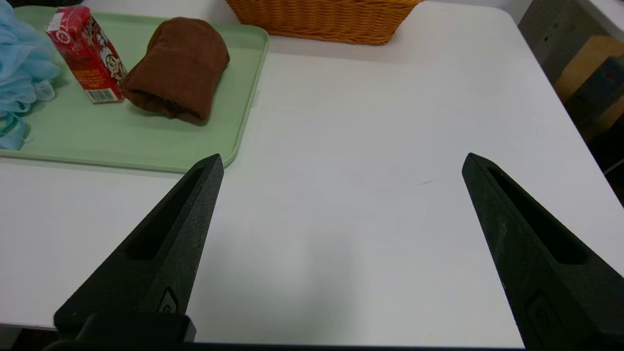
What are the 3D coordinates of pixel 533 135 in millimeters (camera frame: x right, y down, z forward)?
(262, -50, 375)

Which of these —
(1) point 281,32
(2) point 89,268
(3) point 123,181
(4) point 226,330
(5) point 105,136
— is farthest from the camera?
(1) point 281,32

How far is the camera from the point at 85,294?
6.2 cm

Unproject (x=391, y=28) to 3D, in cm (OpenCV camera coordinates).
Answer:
(10.7, -20.6, 43.6)

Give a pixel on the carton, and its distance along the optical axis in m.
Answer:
(87,54), 0.312 m

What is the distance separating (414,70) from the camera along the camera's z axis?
1.434ft

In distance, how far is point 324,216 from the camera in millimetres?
294

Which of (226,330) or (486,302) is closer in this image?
(226,330)

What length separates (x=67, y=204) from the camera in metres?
0.286

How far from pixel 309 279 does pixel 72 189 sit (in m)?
0.237

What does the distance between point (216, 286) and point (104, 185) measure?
0.504 feet

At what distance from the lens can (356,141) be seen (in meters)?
0.353

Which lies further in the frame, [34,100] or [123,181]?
[34,100]

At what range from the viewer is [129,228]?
27.6cm

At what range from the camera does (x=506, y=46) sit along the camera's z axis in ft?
1.613

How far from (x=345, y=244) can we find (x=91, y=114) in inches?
12.35

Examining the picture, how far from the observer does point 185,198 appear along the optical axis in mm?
91

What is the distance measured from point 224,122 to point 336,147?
0.423 feet
